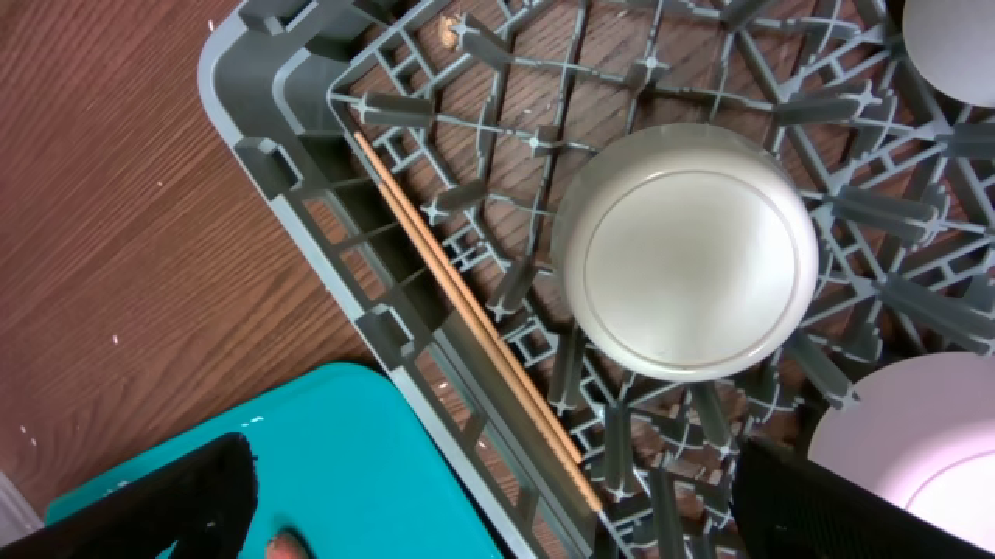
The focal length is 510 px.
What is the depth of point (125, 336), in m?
0.404
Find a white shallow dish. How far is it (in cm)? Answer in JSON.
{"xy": [907, 443], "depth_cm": 20.7}
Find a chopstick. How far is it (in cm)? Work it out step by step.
Pixel: (429, 249)
Edges: (356, 140), (602, 506)
Size in the image = sqrt((602 - 356)**2 + (506 - 140)**2) = 441 px
Actual size ~ 27.3 cm
Distance from the camera = focal length * actual size / size in the image = 510 * 27.3 / 441 = 31.6 cm
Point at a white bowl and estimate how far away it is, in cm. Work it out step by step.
Pixel: (686, 250)
Edges: (571, 309), (798, 196)
Size in the image = sqrt((798 - 571)**2 + (309 - 196)**2) = 254 px
Actual size ~ 9.7 cm
Distance from the camera = focal length * actual size / size in the image = 510 * 9.7 / 254 = 19.5 cm
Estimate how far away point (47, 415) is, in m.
0.449
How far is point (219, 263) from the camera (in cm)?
36.6
